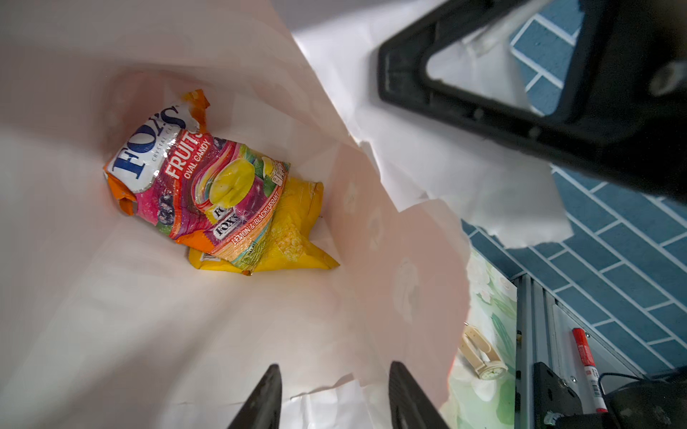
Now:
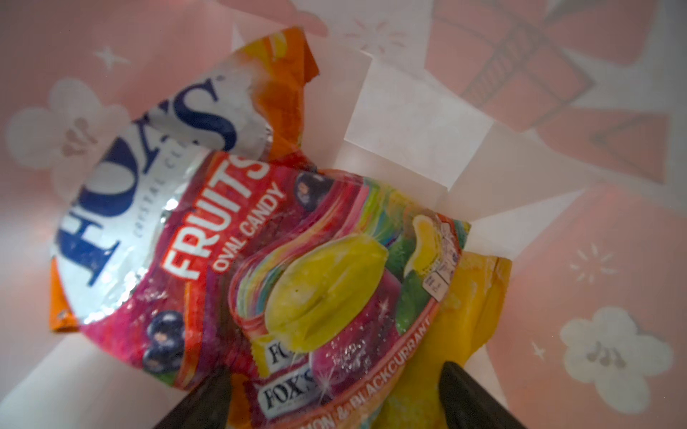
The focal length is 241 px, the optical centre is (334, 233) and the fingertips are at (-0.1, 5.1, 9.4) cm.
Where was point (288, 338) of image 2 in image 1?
[222, 203]
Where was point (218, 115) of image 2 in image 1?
[179, 118]
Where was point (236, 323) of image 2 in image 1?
[196, 205]
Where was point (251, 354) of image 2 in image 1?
[206, 217]
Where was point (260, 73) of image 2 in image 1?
[191, 104]
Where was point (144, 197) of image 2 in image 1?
[159, 144]
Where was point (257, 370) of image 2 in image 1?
[210, 223]
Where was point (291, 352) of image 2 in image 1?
[225, 208]
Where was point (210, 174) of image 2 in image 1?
[182, 136]
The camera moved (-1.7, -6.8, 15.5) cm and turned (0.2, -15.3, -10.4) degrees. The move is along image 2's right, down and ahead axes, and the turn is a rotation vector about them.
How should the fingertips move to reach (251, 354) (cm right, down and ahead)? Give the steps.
Match in image 1: (206, 217)
Lens distortion: small
With the camera's turn undone = (206, 217) rotated by (-0.2, 15.3, 10.4) degrees = (284, 204)
Shift in y = 204 - 354 = -150 px
Pixels from centre = 204 - 233 = -29 px
Depth = (focal length * move down - pixels from centre * move ahead) / shift = (241 * (-6.8) - (-29) * 15.5) / (-150) = (-1638.8 - (-449.5)) / (-150) = -1189.3 / (-150) = 7.9 cm
Right of the camera: about -2.7 cm
Down from the camera: about 3.7 cm
From the fingertips = (right, down, depth) - fingertips = (-2.7, 3.7, 7.9) - (-0.1, 5.1, 9.4) = (-2.6, -1.4, -1.5) cm
Would closing now pinch that exact spot? no
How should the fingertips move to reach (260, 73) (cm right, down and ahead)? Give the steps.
Match in image 1: (191, 104)
Lens distortion: small, but non-square pixels can throw off triangulation
Depth: about 9.1 cm
Right of the camera: about -2.8 cm
Down from the camera: about -5.7 cm
From the fingertips = (right, down, depth) - fingertips = (-2.8, -5.7, 9.1) - (-0.1, 5.1, 9.4) = (-2.7, -10.8, -0.3) cm
Would closing now pinch that exact spot? no
